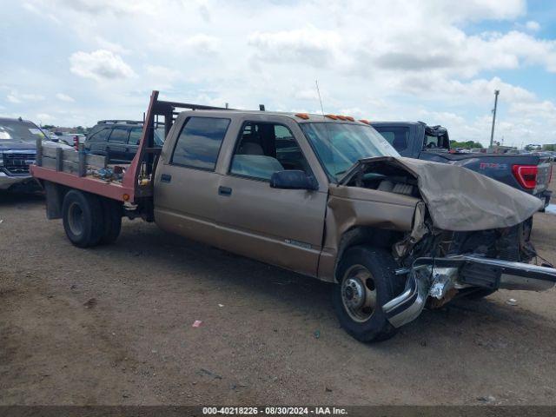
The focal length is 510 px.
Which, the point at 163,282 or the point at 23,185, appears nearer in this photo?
the point at 163,282

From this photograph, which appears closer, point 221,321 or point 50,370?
point 50,370

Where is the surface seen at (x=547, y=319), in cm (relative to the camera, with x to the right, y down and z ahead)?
(270, 111, 514)

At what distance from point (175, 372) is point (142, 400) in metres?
0.42

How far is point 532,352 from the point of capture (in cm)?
439

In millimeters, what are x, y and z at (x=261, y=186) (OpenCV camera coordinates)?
(-161, -222, 5129)

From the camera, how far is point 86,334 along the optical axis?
441cm

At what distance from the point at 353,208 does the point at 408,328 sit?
1327 mm

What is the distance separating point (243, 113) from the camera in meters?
5.63

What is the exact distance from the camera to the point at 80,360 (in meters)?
3.96

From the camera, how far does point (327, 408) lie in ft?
11.3

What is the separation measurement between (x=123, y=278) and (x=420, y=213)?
12.0 ft

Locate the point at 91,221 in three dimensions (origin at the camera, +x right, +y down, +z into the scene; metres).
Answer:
(-2.53, 0.17, 6.97)

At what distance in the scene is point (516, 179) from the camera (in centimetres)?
786

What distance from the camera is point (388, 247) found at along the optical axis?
14.9 ft

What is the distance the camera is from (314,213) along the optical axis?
4.67 meters

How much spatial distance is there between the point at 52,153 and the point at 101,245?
63.8 inches

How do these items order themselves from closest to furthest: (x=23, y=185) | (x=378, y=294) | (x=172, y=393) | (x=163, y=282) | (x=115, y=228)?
1. (x=172, y=393)
2. (x=378, y=294)
3. (x=163, y=282)
4. (x=115, y=228)
5. (x=23, y=185)

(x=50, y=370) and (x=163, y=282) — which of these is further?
(x=163, y=282)

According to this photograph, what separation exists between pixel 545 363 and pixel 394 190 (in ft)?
6.08

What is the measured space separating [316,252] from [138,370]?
1826mm

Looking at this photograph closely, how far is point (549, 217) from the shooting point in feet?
38.0

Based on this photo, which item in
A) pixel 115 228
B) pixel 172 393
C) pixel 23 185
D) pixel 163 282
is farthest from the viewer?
pixel 23 185
